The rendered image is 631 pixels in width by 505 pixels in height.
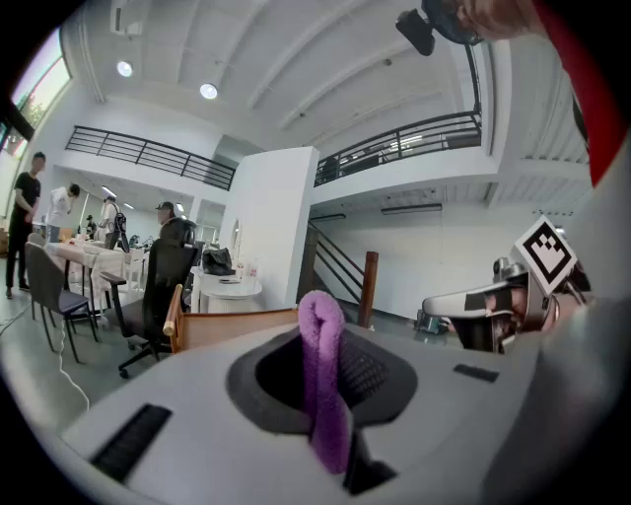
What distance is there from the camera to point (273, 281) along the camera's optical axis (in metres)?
1.15

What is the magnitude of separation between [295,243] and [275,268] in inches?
11.46

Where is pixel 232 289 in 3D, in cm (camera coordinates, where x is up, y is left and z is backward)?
(-22.6, 50.8, -80.3)

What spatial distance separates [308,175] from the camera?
3.560 ft

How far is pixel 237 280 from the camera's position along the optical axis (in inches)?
41.67

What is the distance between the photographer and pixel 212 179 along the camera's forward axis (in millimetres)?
3319

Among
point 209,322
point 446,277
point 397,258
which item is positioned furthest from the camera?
point 397,258

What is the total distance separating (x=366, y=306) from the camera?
6.286ft

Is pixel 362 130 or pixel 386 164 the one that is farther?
pixel 362 130

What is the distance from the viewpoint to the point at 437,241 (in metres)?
2.36

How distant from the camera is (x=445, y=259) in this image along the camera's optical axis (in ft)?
7.30

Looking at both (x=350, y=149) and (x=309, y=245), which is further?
(x=350, y=149)

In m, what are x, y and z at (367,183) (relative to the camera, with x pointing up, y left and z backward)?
(1.116, -0.822, -2.240)

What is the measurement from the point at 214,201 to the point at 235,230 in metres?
2.19

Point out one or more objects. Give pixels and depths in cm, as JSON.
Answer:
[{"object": "cart", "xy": [232, 326], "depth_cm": 52.4}, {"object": "cloth", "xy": [324, 376], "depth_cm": 8.0}]

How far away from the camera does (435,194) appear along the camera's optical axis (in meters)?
2.15

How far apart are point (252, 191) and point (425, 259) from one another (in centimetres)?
322.9

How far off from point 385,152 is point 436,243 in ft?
6.35
